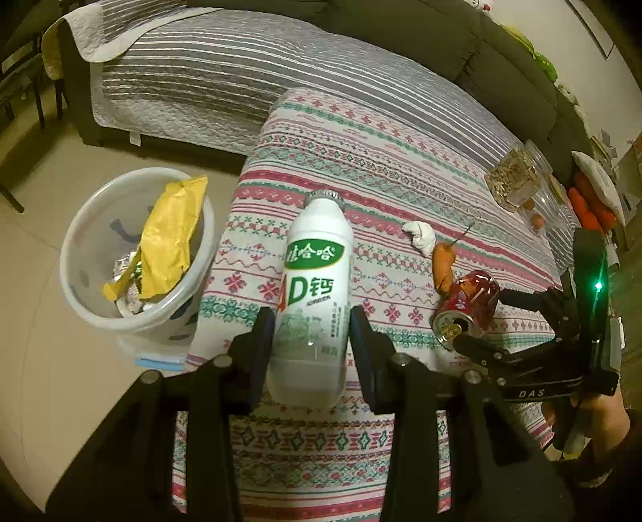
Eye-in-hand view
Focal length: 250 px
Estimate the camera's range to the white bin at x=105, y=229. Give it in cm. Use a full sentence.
In this image, the depth of the white bin at x=105, y=229 is roughly 23.1 cm.
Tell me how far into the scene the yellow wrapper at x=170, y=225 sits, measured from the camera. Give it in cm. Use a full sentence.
Seen from the camera, the yellow wrapper at x=170, y=225 lies at a depth of 20.6 cm.
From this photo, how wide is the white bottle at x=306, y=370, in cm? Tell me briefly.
The white bottle at x=306, y=370 measures 3.2 cm across.
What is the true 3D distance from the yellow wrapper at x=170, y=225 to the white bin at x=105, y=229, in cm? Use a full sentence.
Measured in 3D, the distance from the yellow wrapper at x=170, y=225 to the white bin at x=105, y=229 is 13.0 cm.
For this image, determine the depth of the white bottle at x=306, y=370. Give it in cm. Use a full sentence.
Measured from the camera, the white bottle at x=306, y=370 is 9.6 cm away.
